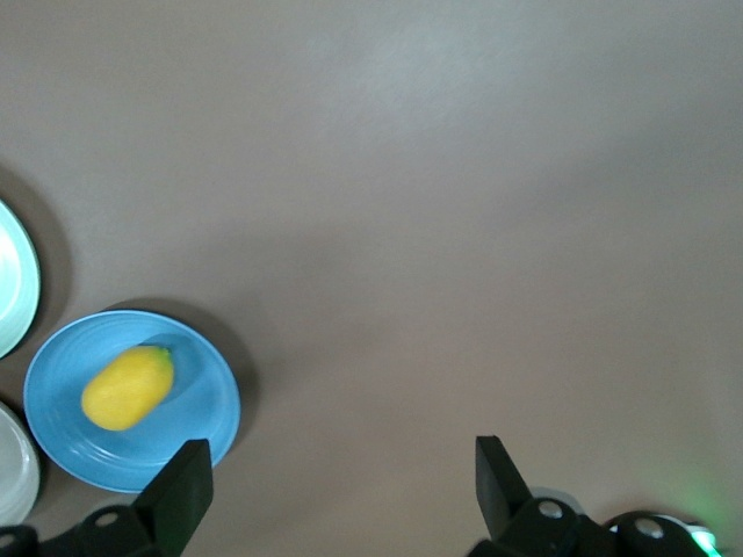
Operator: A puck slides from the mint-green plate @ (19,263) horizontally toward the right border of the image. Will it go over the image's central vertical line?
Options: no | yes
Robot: yes
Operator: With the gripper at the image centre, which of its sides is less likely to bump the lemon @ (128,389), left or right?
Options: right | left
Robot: right
